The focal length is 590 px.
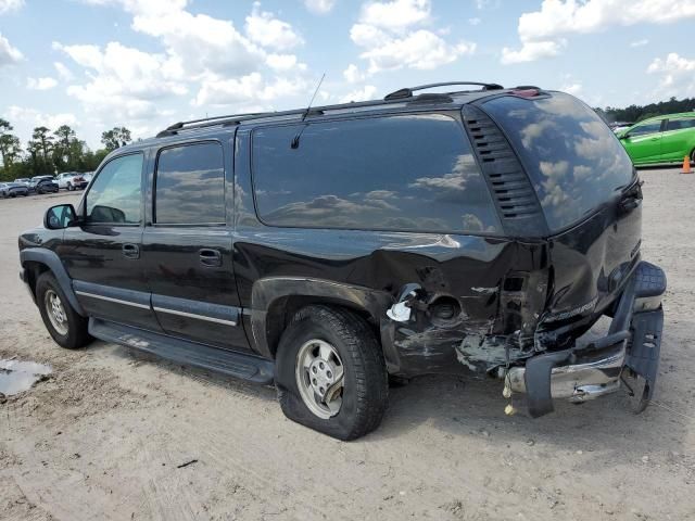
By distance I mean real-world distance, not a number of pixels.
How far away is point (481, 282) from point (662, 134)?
16.4 metres

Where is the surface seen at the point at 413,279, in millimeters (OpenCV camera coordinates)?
(333, 96, 2979)

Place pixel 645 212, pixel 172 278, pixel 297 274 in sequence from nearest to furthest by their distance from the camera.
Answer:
pixel 297 274 → pixel 172 278 → pixel 645 212

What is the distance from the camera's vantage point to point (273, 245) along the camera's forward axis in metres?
3.55

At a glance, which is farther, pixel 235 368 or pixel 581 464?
pixel 235 368

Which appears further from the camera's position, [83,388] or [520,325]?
[83,388]

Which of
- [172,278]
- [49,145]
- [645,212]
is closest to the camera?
[172,278]

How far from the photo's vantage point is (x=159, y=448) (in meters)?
3.64

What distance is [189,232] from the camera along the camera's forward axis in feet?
13.4

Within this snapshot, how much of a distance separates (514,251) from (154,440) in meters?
2.56

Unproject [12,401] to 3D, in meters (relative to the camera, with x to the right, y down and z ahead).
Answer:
(-2.65, 1.11, 4.64)

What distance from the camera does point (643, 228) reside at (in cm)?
857

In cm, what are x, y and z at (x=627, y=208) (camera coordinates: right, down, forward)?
(162, -30, 340)

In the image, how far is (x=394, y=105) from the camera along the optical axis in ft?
10.7

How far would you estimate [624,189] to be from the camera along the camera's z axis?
3.47 metres

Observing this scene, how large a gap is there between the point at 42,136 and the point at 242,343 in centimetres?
8249

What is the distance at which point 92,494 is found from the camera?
128 inches

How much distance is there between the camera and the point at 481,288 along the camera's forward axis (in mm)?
2793

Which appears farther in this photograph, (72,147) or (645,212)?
(72,147)

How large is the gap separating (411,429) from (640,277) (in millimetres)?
1775

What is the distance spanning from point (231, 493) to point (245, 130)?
2.21 metres

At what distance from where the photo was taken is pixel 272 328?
374cm

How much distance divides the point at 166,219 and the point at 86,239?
114 centimetres
